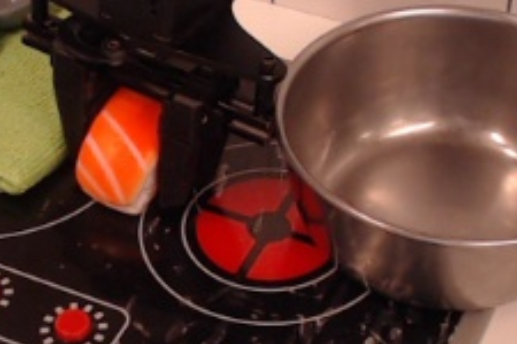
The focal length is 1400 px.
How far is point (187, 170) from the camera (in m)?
0.476
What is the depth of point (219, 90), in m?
0.462
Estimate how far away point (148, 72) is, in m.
0.475
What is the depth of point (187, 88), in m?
0.463
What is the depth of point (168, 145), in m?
0.474
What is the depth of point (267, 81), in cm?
44.8
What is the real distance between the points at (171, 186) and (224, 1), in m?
0.066
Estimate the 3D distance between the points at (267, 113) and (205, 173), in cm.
5.0
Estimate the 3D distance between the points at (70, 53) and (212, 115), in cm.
5.5
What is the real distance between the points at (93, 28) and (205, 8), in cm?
4.2
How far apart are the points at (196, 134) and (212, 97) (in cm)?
1.3
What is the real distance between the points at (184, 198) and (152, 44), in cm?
5.9
